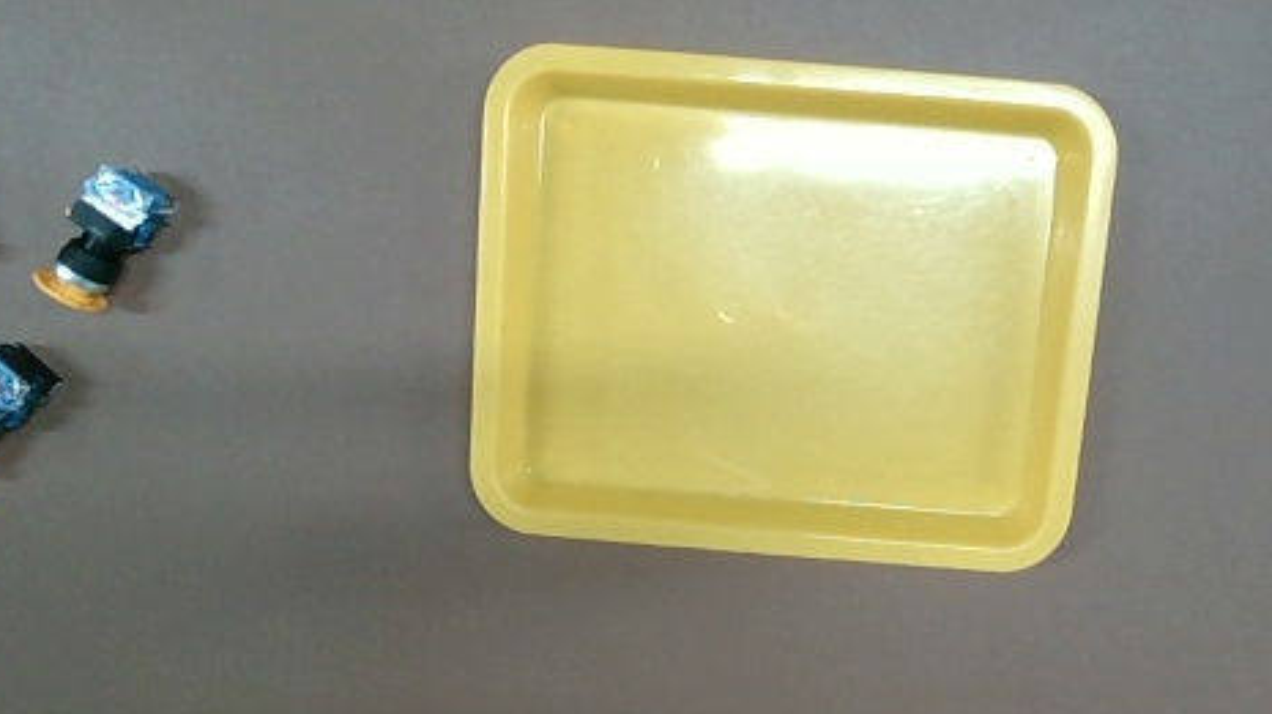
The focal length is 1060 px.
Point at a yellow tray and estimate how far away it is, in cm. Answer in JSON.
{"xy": [789, 296], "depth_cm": 59.5}
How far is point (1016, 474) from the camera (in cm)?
60.7
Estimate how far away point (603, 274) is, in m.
0.596
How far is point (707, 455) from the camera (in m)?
0.610
